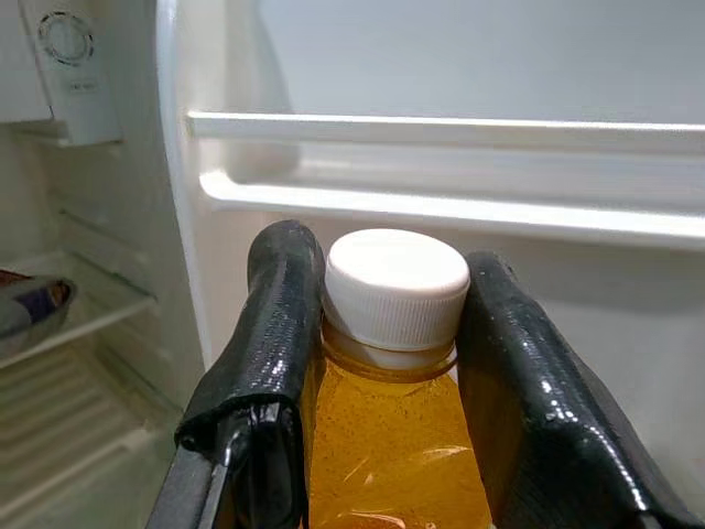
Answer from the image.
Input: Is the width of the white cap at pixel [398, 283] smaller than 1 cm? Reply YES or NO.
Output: NO
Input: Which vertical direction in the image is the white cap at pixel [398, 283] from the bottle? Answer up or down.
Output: up
